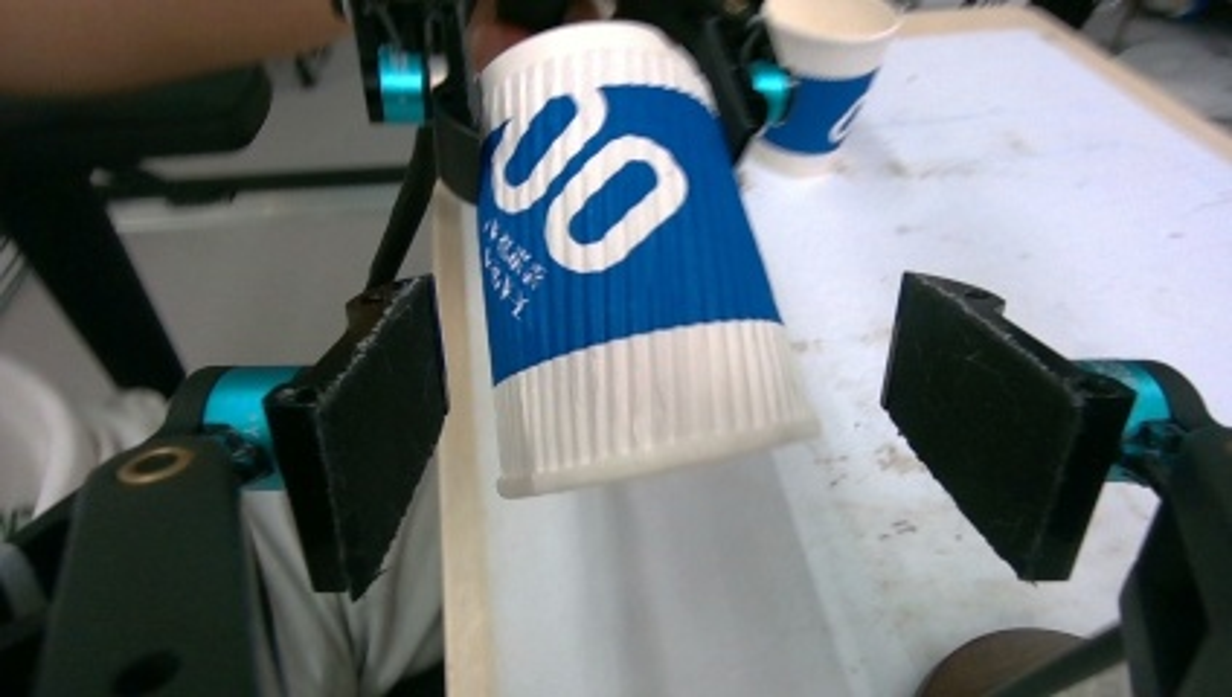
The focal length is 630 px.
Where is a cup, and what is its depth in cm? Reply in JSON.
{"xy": [649, 381], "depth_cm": 10.5}
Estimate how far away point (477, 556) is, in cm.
23.9
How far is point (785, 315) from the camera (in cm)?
32.3
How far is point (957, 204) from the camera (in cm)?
38.7
